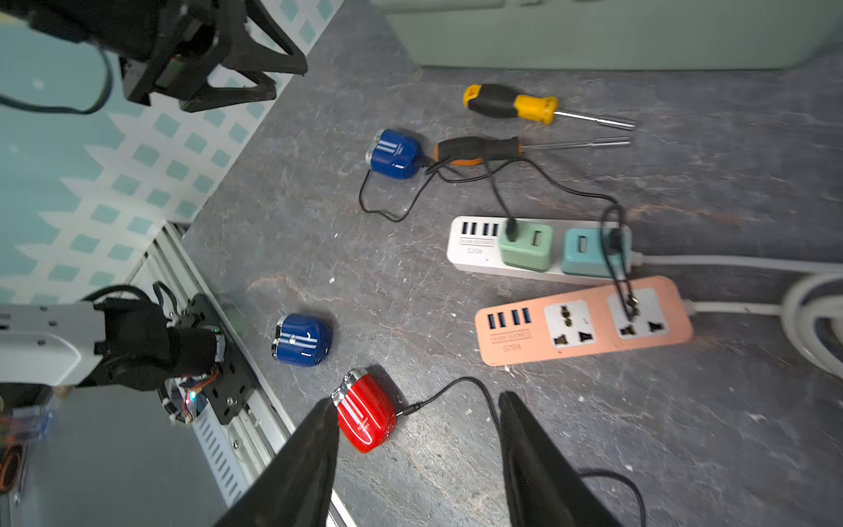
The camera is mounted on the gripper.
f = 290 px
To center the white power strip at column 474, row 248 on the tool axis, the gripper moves 2.3 inches to the right and 1.6 inches down.
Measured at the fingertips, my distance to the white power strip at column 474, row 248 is 8.7 inches.
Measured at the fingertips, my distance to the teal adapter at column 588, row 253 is 7.2 inches.
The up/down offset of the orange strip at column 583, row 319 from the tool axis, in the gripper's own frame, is 2.6 inches down.
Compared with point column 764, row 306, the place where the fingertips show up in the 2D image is lower.
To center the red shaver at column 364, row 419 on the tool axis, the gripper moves 2.0 inches to the left and 7.1 inches down.
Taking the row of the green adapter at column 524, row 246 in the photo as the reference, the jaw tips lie below it.
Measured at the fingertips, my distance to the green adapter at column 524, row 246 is 6.8 inches.
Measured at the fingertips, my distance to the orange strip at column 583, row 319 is 8.2 inches.
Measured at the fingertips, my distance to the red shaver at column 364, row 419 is 9.0 inches.
